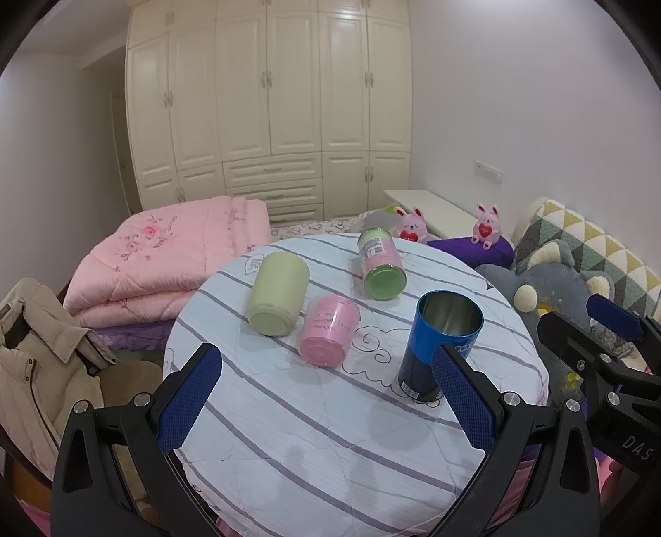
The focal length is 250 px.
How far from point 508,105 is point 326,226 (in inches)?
54.87

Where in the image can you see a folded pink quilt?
(165,255)

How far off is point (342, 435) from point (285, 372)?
0.102 metres

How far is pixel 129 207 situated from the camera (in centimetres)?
276.3

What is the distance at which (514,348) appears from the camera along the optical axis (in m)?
0.278

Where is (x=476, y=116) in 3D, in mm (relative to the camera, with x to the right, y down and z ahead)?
(916, -939, 1118)

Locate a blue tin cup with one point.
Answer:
(439, 339)

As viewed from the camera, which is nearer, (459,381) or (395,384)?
(459,381)

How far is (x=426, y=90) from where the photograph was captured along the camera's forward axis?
1.505 metres

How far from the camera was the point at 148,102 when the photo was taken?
51.72 inches

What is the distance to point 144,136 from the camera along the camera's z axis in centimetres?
145.5

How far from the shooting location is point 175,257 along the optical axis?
82.9 cm

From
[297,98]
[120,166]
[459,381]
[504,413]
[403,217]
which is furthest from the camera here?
[120,166]

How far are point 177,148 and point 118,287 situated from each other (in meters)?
1.431

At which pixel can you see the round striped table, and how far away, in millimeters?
(323, 438), 210 millimeters

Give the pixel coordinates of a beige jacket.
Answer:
(37, 350)

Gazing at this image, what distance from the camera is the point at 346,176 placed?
6.669 ft

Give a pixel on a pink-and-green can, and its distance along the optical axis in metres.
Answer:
(381,264), 0.364 metres

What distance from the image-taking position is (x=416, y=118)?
1770 mm

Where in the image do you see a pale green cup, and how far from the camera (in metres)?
[277,300], 0.313 metres

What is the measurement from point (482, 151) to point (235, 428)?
5.422ft

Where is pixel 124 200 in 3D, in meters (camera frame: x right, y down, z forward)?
(-2.809, -1.000, 2.664)

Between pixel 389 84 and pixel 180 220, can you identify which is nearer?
pixel 180 220
